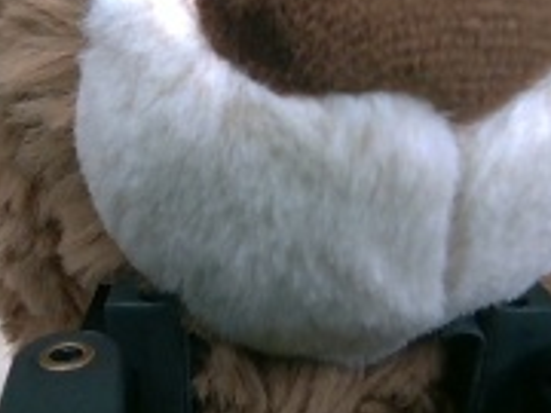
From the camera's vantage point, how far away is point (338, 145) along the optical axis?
0.224 ft

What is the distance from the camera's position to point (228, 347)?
0.278 ft

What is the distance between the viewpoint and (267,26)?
0.069m

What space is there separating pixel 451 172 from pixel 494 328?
0.86 inches

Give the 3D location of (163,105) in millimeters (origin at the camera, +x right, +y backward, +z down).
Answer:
(-12, -71, -11)

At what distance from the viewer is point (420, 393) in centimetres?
8.5

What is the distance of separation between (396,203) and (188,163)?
0.074 ft

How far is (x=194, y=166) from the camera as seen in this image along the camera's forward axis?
71 mm

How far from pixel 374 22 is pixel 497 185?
0.021m

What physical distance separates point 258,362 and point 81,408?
2.8 cm

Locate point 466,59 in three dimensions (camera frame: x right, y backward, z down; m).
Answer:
(0.019, -0.068, -0.015)

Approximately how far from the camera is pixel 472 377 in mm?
81

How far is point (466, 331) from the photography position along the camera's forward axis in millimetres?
81

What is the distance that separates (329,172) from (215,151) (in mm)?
12

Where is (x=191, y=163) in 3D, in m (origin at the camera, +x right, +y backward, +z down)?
(-0.009, -0.071, -0.005)

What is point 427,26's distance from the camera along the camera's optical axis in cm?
6.7

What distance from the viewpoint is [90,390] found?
6.6 centimetres
